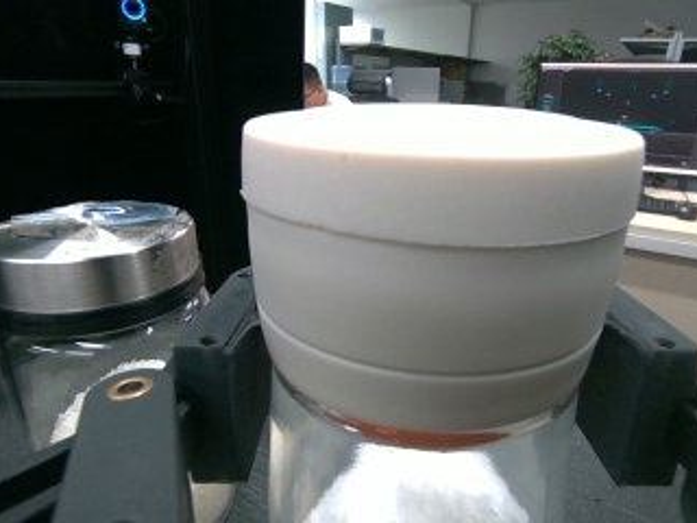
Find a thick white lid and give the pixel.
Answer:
[441, 205]

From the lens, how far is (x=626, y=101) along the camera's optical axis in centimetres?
154.4

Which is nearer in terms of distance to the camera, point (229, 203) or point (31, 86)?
point (31, 86)

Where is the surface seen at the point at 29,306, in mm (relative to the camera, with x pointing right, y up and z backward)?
(-79, -11, -120)

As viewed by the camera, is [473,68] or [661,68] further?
[473,68]

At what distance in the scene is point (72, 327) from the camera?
0.122 m

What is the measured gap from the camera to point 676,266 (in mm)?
1244

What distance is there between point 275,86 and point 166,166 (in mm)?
422

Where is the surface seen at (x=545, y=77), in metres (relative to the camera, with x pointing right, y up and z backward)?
(0.706, 0.660, -1.662)

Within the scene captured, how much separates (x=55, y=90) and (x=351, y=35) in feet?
14.678

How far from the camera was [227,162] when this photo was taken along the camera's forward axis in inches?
55.75

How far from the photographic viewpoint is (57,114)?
1.160 m

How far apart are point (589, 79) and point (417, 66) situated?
415.7cm

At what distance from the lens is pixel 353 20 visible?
16.727 ft

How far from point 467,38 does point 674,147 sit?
460.9 cm

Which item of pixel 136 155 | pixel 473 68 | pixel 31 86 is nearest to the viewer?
pixel 31 86

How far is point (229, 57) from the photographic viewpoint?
4.181 feet

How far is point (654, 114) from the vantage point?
1512 mm
